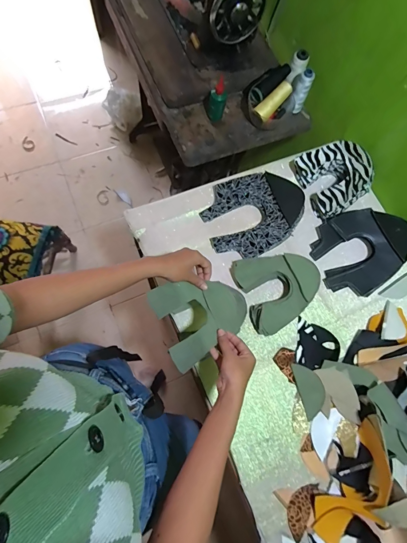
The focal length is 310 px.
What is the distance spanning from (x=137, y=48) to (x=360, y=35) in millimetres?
579

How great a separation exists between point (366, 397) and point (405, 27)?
0.73m

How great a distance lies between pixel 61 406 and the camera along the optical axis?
27.2cm

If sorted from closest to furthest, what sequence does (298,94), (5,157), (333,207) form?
1. (333,207)
2. (298,94)
3. (5,157)

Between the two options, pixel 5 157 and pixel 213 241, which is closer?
pixel 213 241

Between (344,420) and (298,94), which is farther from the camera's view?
(298,94)

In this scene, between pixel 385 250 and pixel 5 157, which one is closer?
pixel 385 250

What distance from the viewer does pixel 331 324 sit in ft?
2.26

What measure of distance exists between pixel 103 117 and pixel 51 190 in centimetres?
49.6

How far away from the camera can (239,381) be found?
48.8 cm

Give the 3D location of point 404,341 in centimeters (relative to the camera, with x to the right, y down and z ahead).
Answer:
(42.0, 14.7, 64.5)

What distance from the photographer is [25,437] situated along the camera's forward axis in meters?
0.23

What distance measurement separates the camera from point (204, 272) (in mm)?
593

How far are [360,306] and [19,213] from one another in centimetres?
145.5

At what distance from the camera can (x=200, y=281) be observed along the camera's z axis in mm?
578

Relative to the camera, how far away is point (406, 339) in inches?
25.55

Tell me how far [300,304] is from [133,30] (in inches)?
34.73

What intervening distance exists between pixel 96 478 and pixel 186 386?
108.8 cm

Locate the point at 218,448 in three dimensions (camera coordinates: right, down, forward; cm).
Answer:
(2.1, 24.7, 43.0)

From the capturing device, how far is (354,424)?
612 millimetres

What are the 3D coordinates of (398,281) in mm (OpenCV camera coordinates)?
(469, 24, 743)

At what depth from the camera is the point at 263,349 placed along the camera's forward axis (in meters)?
0.67

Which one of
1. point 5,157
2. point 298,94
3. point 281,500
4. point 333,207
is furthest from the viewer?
point 5,157
